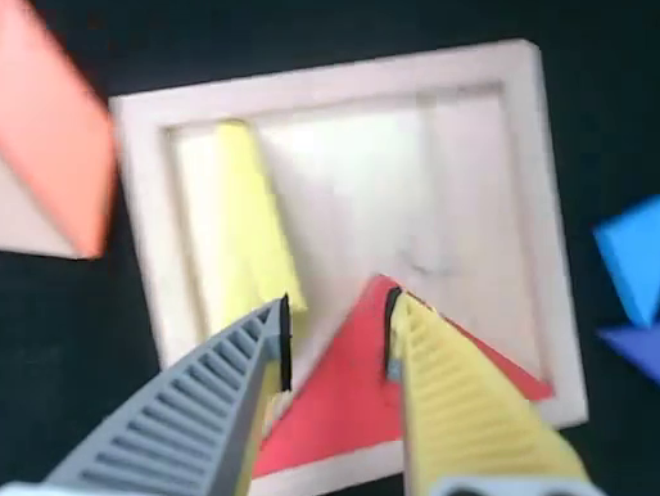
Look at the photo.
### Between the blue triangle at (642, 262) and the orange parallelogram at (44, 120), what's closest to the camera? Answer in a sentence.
Between the blue triangle at (642, 262) and the orange parallelogram at (44, 120), the lens is nearest to the orange parallelogram.

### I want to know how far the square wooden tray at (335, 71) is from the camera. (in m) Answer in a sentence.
The distance between the lens and the square wooden tray at (335, 71) is 0.171 meters.

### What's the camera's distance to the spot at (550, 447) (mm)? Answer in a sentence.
The estimated depth of the spot at (550, 447) from the camera is 89 millimeters.

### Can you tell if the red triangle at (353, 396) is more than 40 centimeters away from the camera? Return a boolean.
false

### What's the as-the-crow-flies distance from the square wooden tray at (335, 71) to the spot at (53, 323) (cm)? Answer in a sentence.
The distance from the square wooden tray at (335, 71) to the spot at (53, 323) is 10.7 centimeters.

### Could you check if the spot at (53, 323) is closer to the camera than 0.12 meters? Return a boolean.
false

